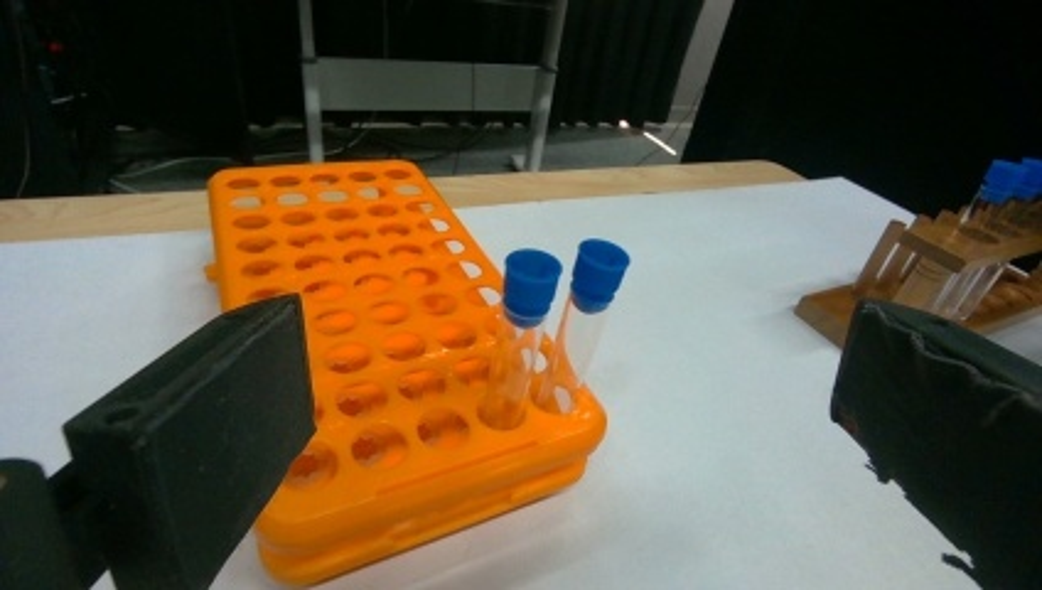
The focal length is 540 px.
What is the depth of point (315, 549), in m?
0.160
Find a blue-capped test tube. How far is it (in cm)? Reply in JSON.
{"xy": [603, 261], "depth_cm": 16.2}
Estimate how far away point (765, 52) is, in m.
1.336
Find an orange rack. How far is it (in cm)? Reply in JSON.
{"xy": [345, 234], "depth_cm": 28.2}
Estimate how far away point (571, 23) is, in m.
2.144
